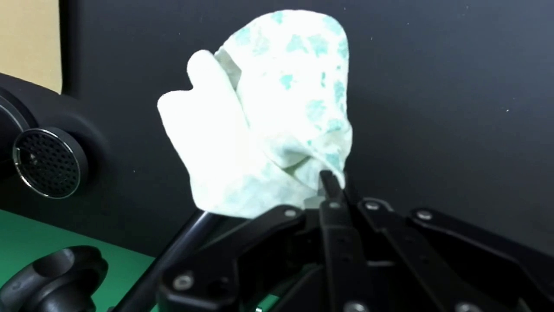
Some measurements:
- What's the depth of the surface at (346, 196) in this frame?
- The surface at (346, 196) sits about 13.9 cm away.
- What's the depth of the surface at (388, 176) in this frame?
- The surface at (388, 176) sits about 35.8 cm away.
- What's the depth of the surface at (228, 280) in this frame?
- The surface at (228, 280) sits about 8.8 cm away.
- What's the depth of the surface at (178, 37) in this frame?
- The surface at (178, 37) sits about 34.0 cm away.
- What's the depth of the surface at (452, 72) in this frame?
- The surface at (452, 72) sits about 31.1 cm away.
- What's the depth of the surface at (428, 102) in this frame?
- The surface at (428, 102) sits about 32.4 cm away.
